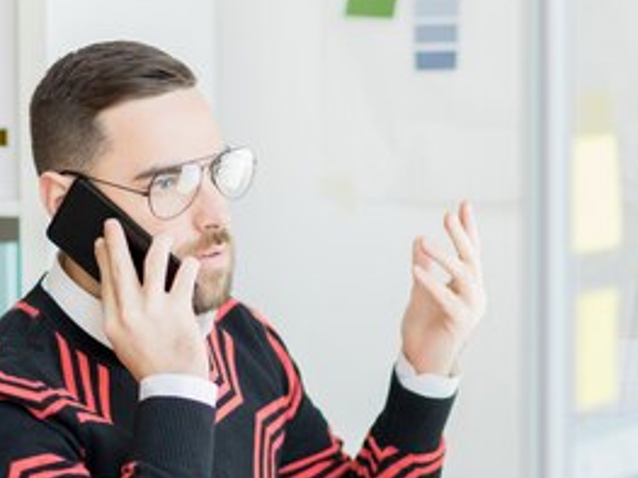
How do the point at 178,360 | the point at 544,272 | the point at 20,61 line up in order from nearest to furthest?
the point at 544,272
the point at 178,360
the point at 20,61

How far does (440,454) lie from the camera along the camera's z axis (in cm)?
238

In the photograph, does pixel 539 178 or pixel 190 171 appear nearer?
pixel 539 178

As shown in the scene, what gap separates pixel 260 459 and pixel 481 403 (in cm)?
123

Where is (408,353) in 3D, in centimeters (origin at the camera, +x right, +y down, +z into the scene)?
(9, 12, 235)

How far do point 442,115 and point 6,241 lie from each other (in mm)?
745

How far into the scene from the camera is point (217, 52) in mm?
3694

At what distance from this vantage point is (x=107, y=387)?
2174 mm

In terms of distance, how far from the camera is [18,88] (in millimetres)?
3406

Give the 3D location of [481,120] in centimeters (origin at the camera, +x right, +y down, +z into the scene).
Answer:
(25, -18, 349)

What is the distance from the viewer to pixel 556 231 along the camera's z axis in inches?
51.5

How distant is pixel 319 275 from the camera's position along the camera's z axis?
3.64 meters

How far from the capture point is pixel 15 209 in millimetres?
3414

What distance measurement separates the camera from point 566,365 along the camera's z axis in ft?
4.31

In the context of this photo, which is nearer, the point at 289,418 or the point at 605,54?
the point at 605,54

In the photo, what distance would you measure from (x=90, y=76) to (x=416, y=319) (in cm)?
41

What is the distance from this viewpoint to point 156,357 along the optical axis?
6.76 ft

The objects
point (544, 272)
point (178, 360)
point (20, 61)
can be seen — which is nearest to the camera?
point (544, 272)

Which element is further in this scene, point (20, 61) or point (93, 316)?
point (20, 61)

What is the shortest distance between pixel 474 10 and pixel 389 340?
0.53m

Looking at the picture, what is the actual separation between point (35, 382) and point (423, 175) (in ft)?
4.99

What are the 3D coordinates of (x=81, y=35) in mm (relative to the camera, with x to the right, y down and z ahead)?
(-349, -299, 3408)

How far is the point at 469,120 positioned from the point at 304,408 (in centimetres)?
114
